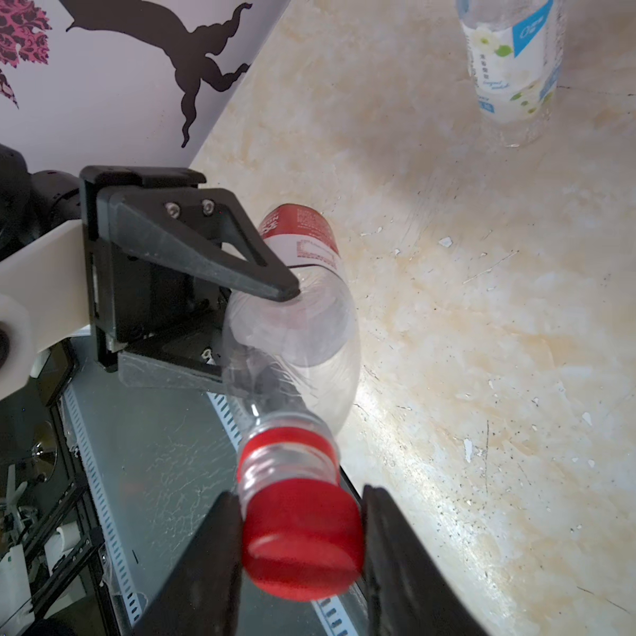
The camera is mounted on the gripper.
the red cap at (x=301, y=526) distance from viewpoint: 0.080 meters
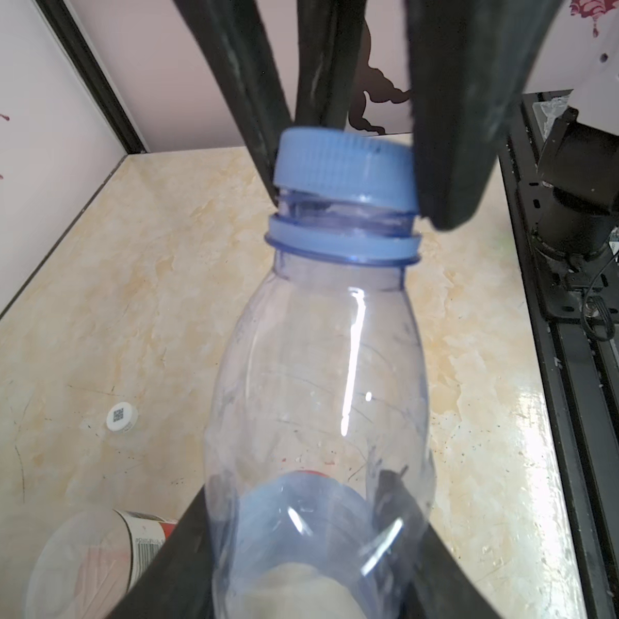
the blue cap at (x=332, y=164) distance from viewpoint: 0.060 meters
